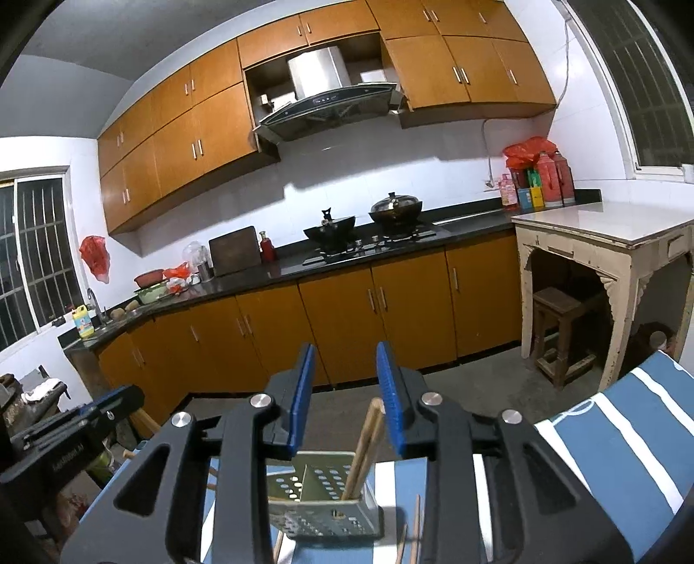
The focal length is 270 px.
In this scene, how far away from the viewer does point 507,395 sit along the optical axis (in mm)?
1059

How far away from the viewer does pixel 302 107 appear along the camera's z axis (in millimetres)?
1227

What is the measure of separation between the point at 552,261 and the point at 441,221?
81.0cm

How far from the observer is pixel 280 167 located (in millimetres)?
1755

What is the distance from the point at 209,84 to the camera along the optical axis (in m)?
1.26

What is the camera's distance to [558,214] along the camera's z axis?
952 millimetres

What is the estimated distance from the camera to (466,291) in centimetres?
129.2

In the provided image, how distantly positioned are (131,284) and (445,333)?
258.4 cm

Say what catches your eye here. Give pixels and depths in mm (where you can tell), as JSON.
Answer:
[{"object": "wooden stool", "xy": [560, 330], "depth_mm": 871}, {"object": "pale side table", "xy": [607, 226]}]

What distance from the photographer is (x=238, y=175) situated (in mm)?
1753

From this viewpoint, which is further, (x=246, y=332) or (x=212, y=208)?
(x=212, y=208)

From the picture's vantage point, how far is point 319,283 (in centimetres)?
134.7

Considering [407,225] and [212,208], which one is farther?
[212,208]

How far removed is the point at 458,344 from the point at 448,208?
0.92 m

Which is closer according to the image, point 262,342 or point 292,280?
point 292,280

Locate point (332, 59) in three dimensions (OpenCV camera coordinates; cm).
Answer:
(-9.0, -138.1, 123.6)

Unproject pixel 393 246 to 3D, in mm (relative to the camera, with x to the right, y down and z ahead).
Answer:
(233, -177, 1320)

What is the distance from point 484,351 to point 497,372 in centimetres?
19.9
